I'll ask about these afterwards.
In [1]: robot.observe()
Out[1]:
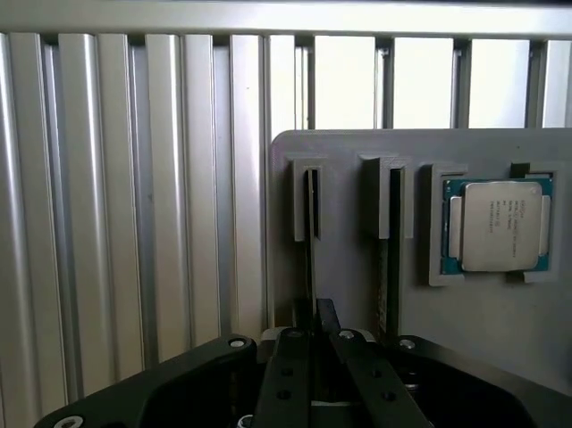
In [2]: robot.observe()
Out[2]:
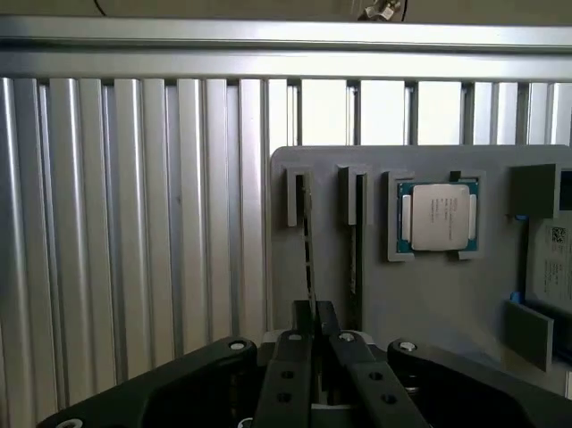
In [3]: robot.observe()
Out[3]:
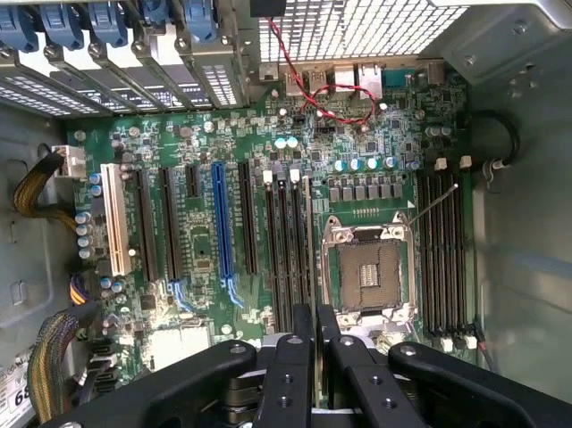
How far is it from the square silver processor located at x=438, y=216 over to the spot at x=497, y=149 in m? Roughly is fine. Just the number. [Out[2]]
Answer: 0.07
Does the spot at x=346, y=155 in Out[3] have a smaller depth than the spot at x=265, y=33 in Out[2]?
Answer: no
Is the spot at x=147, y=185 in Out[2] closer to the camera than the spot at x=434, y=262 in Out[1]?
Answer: no
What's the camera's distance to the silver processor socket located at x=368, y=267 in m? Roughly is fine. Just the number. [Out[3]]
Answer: 0.29
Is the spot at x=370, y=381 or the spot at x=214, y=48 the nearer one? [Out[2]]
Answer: spot at x=370, y=381
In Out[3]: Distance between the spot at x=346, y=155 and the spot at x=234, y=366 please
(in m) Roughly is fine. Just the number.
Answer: 0.22
